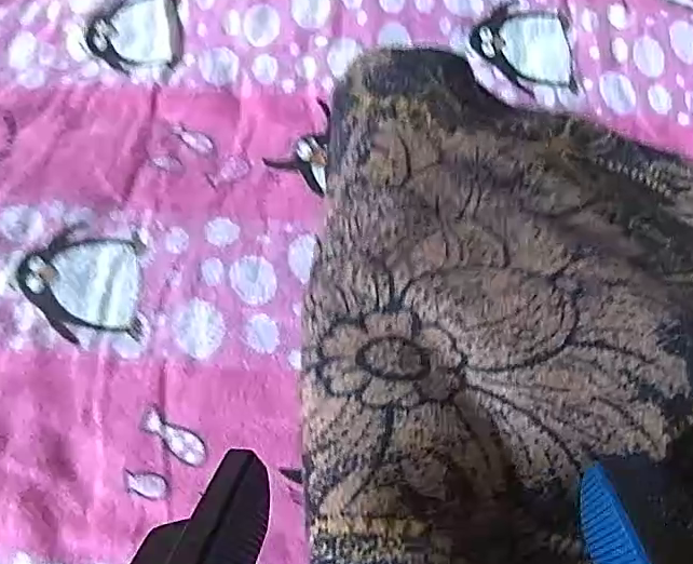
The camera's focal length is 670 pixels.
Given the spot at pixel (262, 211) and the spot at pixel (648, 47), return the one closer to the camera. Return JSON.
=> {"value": "spot at pixel (262, 211)"}
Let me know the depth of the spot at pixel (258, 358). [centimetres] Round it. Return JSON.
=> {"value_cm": 22}
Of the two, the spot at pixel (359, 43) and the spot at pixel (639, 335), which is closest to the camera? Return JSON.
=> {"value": "spot at pixel (639, 335)"}
